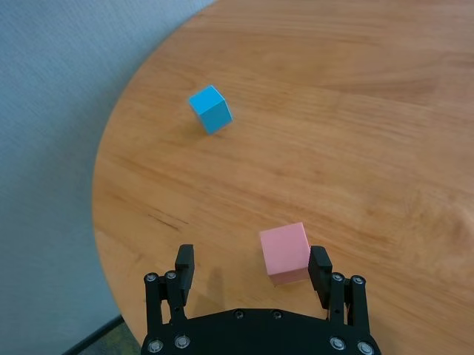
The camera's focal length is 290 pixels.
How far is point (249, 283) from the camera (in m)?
0.21
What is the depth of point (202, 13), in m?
0.44
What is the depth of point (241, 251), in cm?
22.7
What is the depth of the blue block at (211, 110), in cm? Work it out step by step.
True size ~ 4.2 cm
Edges: (200, 91), (222, 127)
Apparent size = sqrt((222 - 200)**2 + (127 - 91)**2) = 42 px
Distance = focal length * true size / apparent size = 290 * 4.2 / 42 = 29.0 cm
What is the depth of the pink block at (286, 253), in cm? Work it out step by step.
True size ~ 3.9 cm
Edges: (281, 227), (293, 281)
Apparent size = sqrt((293 - 281)**2 + (281 - 227)**2) = 55 px
Distance = focal length * true size / apparent size = 290 * 3.9 / 55 = 20.6 cm
